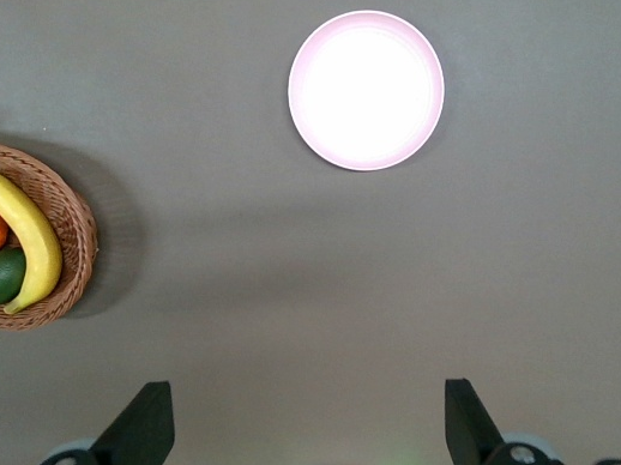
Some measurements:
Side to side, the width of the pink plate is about 0.194m.
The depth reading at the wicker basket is 0.578m.
